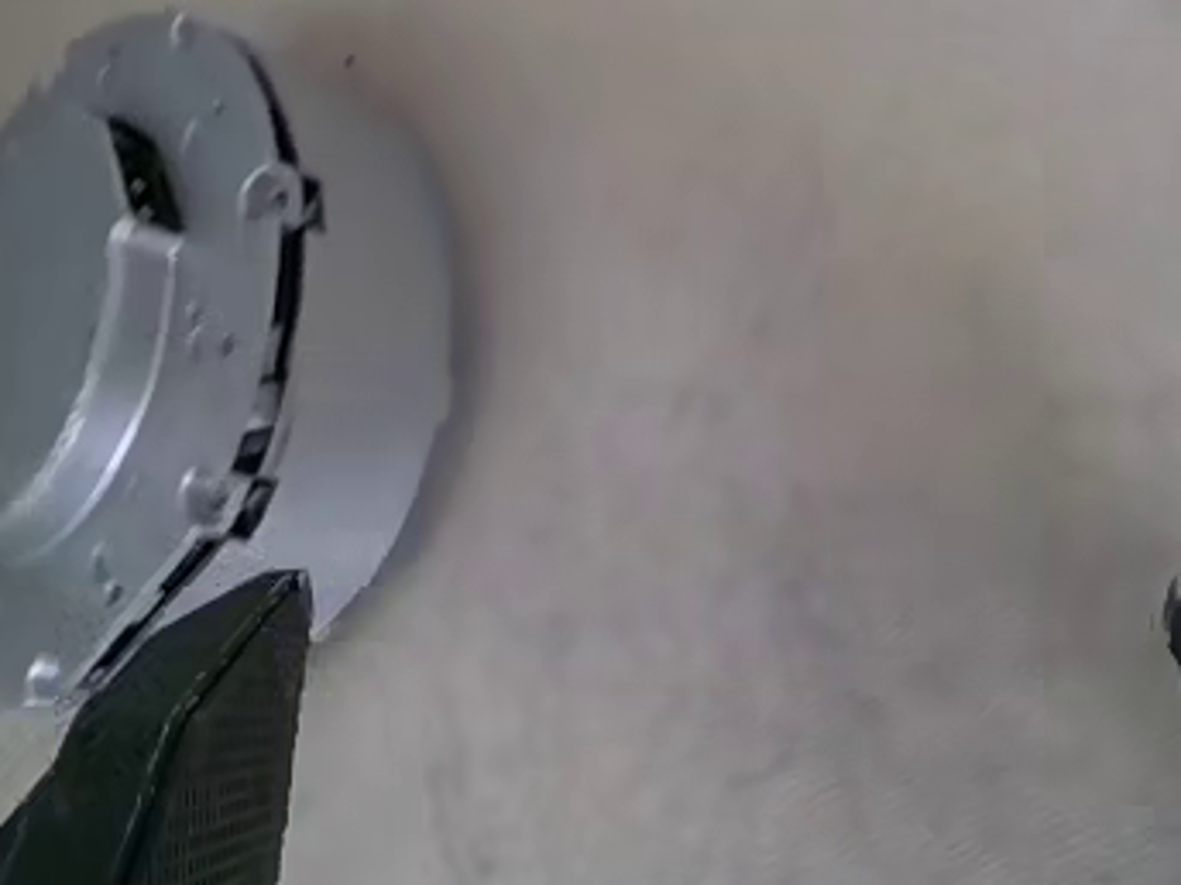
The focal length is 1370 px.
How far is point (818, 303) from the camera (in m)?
0.143
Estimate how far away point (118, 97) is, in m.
0.172
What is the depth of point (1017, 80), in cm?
13.5
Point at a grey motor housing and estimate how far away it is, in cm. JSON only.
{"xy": [173, 355], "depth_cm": 15.5}
